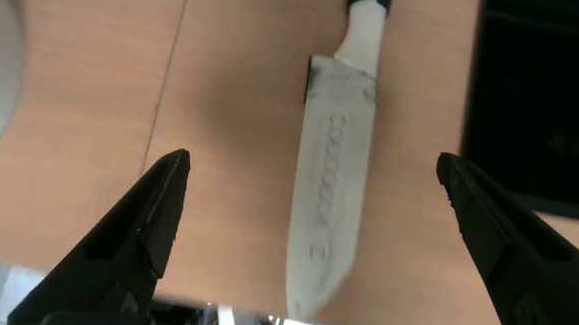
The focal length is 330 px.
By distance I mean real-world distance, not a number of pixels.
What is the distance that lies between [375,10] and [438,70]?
57 millimetres

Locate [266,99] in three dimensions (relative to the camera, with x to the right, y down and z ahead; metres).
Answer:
(-0.014, -0.040, 0.212)

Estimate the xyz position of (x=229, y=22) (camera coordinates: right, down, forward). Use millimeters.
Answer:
(-40, -93, 221)

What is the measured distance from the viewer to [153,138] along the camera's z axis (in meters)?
0.21

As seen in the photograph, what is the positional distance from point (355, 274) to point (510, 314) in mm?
114

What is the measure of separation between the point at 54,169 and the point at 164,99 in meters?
0.08

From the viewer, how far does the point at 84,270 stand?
7.2 cm

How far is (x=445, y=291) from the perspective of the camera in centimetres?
19.4

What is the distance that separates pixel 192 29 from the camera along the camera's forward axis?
220mm

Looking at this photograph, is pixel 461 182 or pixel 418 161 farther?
pixel 418 161

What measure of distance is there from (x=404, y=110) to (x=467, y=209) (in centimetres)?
11.7

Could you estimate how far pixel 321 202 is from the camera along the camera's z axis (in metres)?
0.19

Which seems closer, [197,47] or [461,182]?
[461,182]

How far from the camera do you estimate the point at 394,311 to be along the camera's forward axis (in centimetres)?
19.2

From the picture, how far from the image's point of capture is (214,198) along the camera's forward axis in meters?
0.20

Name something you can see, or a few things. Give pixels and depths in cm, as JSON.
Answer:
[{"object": "blade", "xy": [335, 180], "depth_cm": 19.0}]

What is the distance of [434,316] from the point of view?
0.630 feet
